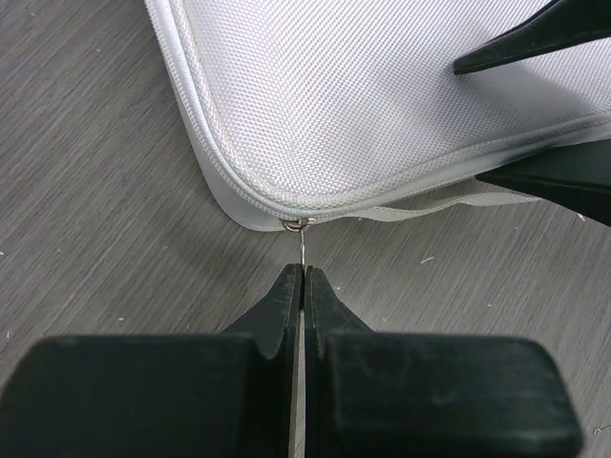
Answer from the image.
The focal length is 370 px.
**Question:** I'd like to know which is nearer the camera: the surface at (501, 315) or the surface at (297, 312).
**Answer:** The surface at (297, 312) is closer to the camera.

**Question:** does the surface at (476, 151) sit closer to the lens than the surface at (21, 136) does
**Answer:** Yep.

**Question:** Is the surface at (475, 443) nearer the camera than the surface at (282, 93) is?
**Answer:** Yep.

**Question:** dist the surface at (21, 136) to the surface at (297, 312) in millimetres?
**Answer:** roughly 200 millimetres

**Question:** Could you work out the distance between the surface at (501, 315) and the surface at (495, 72) in millimetres?
**Answer:** Straight line: 154 millimetres.

**Question:** I need to know: is the surface at (495, 72) over 400 millimetres from the camera?
**Answer:** Nope.

**Question:** How far would I have to move to get from the surface at (282, 93) to the surface at (475, 443) in a straight line in millimetres?
**Answer:** Looks like 133 millimetres.

